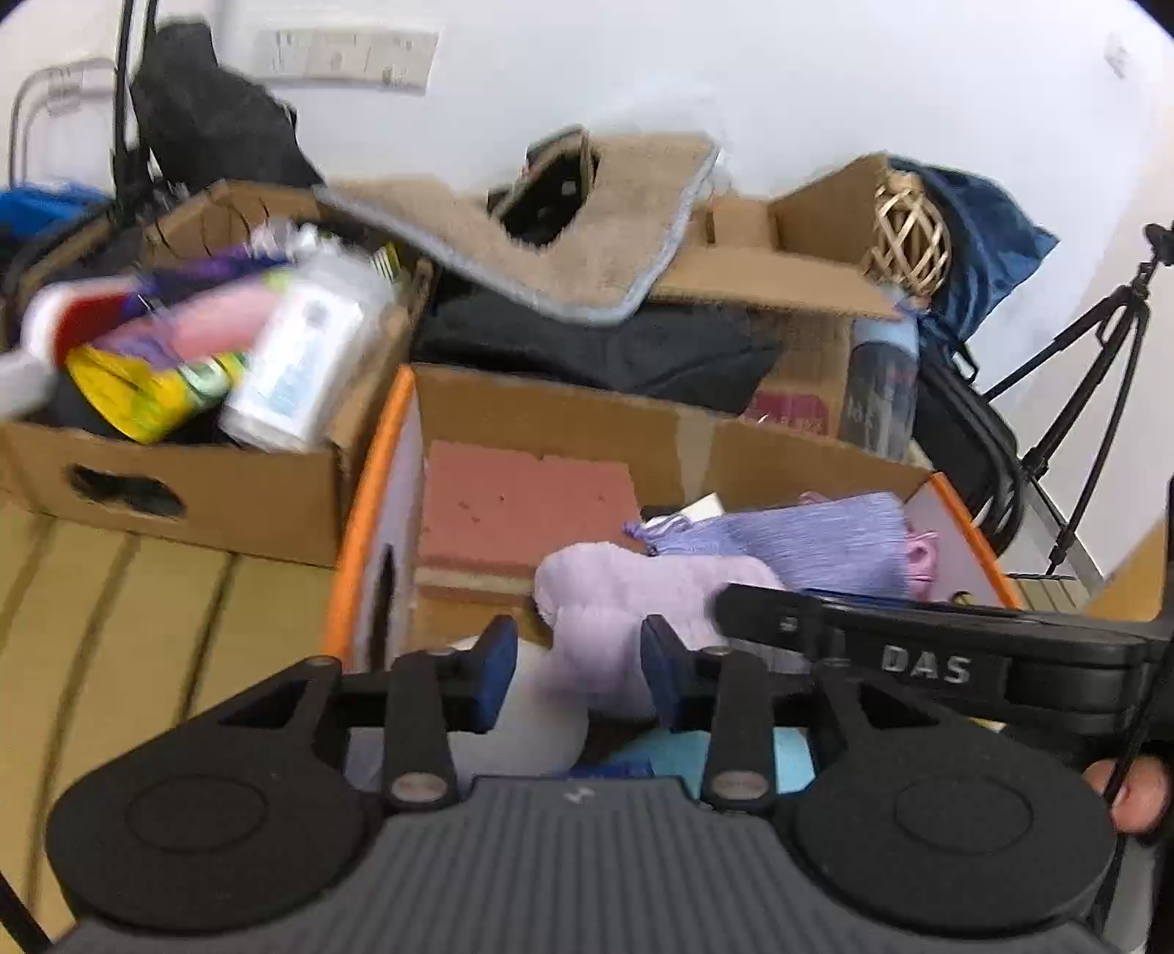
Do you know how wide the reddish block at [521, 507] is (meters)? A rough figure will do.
0.09
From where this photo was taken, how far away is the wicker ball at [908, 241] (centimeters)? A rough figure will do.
57
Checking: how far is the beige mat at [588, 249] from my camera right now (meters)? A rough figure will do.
0.35
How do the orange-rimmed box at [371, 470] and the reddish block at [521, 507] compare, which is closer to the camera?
orange-rimmed box
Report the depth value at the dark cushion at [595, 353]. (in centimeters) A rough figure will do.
29
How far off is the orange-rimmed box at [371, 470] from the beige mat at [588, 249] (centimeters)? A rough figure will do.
24
